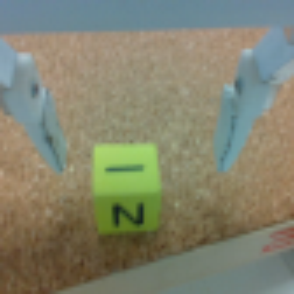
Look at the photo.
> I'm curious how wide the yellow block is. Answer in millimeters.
32mm.
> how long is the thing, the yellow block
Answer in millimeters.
49mm.
